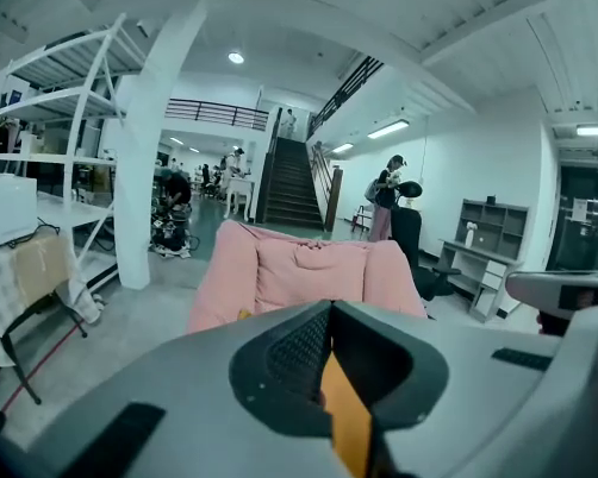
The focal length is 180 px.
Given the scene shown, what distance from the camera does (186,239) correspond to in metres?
1.595

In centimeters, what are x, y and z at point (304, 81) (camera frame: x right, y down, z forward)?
(1.3, -578.1, 516.8)

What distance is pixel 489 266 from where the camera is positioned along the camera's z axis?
1.252 meters

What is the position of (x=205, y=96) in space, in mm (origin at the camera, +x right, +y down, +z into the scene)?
(-3602, -4978, 5080)

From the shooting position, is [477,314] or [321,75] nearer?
[477,314]

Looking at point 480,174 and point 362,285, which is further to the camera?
point 480,174

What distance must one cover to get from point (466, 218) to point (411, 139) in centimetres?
198.3

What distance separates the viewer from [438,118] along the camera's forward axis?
2060 millimetres

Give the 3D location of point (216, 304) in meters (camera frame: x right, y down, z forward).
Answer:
(-0.193, 0.155, 0.405)

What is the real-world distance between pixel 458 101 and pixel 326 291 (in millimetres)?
2900

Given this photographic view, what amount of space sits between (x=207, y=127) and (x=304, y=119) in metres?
3.671

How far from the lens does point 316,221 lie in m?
3.649

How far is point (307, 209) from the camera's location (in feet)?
12.680

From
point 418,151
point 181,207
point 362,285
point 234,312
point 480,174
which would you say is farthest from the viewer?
point 181,207

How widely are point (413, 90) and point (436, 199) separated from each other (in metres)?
1.740

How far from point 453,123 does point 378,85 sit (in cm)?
135.8

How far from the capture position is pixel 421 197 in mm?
2605

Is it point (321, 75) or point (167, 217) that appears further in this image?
point (321, 75)

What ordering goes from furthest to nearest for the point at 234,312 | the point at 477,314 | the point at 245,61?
the point at 245,61 → the point at 477,314 → the point at 234,312

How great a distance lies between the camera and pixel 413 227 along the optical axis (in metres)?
1.082

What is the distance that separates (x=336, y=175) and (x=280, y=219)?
53.97 inches

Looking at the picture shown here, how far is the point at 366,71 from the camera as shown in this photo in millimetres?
2391

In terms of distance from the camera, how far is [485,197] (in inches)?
59.78
